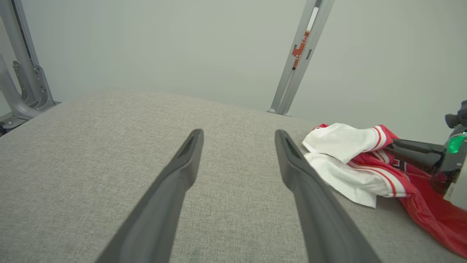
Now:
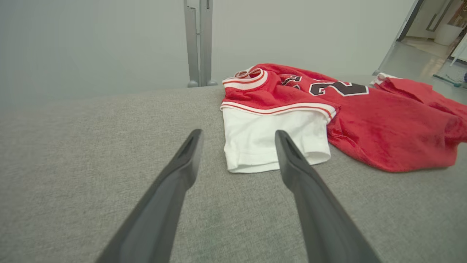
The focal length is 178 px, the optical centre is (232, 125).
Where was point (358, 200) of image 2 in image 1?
[416, 235]
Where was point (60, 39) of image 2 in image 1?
[196, 54]
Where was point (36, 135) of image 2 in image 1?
[197, 115]
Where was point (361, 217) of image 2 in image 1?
[416, 245]
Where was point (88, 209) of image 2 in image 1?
[238, 168]
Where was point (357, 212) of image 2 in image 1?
[414, 241]
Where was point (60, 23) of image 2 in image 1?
[201, 44]
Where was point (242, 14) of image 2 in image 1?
[333, 67]
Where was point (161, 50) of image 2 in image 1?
[259, 79]
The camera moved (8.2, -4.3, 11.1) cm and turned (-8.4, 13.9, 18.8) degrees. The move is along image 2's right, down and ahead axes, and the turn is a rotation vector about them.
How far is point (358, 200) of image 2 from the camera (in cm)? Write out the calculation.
In image 1: (416, 235)
Lens distortion: too large to triangulate
Depth ~ 17.4 cm
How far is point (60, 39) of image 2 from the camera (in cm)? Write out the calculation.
In image 1: (196, 54)
Lens distortion: too large to triangulate
Depth ~ 45.4 cm
